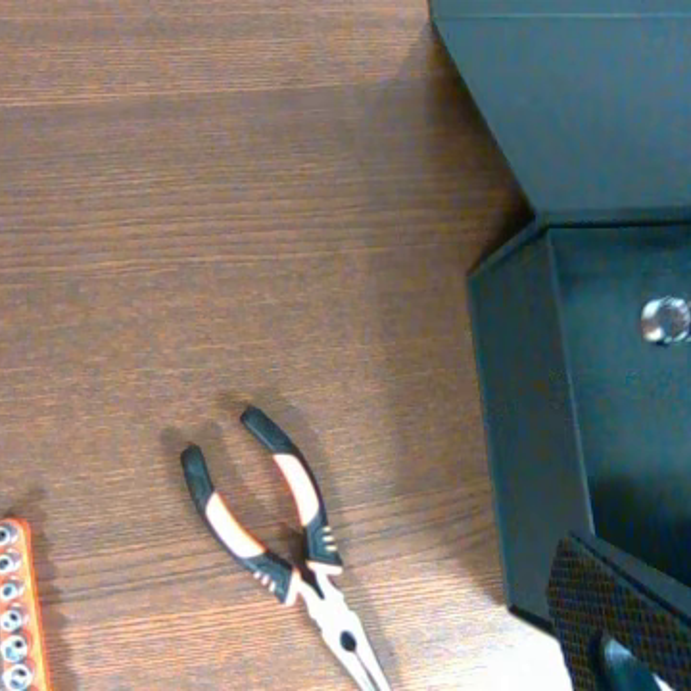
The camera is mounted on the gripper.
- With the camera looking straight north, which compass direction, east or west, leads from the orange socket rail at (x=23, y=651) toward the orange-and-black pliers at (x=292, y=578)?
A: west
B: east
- B
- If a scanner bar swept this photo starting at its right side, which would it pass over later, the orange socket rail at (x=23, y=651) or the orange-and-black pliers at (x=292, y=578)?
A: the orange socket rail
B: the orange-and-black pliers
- A
